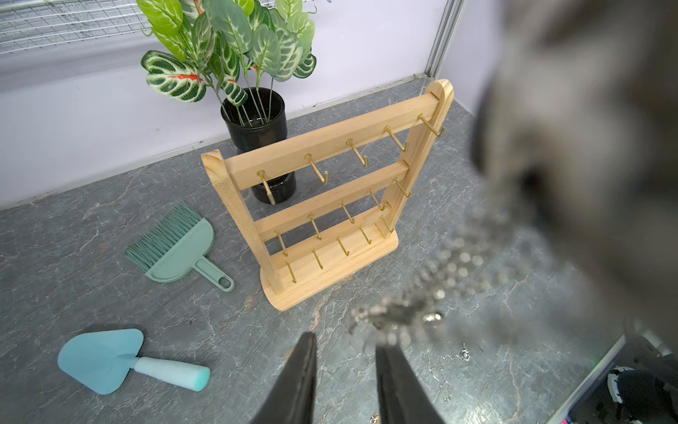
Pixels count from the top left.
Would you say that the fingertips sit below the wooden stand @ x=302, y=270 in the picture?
yes
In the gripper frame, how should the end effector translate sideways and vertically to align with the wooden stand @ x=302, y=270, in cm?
6 left / 17 down
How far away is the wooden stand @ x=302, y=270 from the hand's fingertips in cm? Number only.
30
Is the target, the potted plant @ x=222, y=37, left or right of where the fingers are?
left
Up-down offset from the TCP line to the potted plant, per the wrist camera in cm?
13 up
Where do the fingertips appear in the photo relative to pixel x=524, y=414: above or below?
above
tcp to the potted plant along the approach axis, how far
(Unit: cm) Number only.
29
